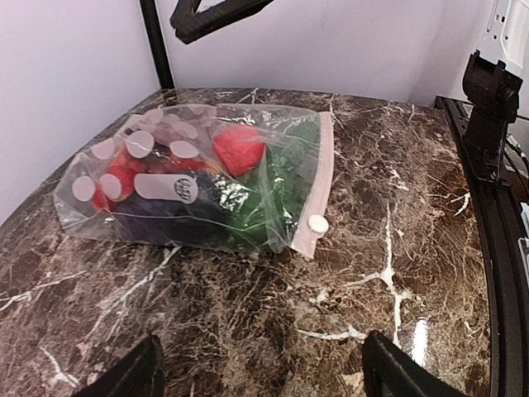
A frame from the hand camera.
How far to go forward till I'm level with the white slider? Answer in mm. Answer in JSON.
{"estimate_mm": 113}
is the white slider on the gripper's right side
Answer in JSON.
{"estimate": true}
